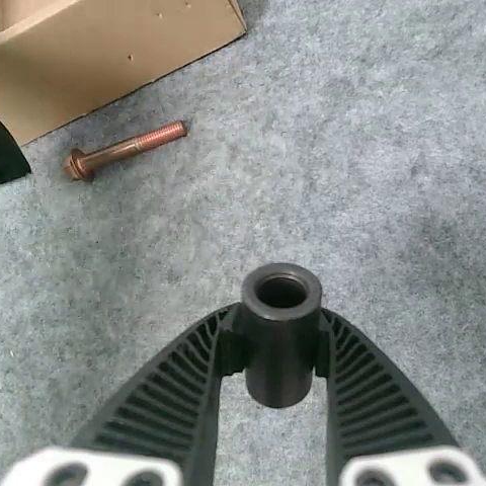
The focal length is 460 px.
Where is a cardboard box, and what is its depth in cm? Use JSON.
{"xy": [52, 60], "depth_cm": 25.4}
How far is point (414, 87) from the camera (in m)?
0.24
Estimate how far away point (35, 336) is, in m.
0.26
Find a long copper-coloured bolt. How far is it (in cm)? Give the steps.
Location: (79, 164)
Edges: (64, 169), (170, 141)
Size in pixels = sqrt((170 - 64)^2 + (169 - 141)^2) = 110 px
Real size: about 6.4 cm
Distance from the camera = focal length * real size / size in pixels = 460 * 6.4 / 110 = 26.8 cm
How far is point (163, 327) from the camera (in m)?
0.24
